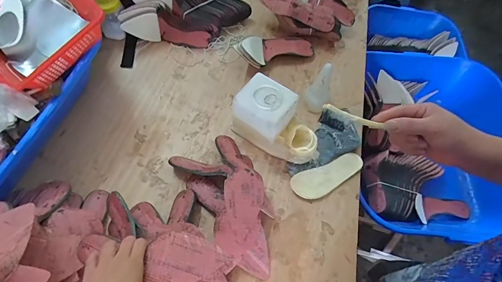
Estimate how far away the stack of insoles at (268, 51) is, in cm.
85.5
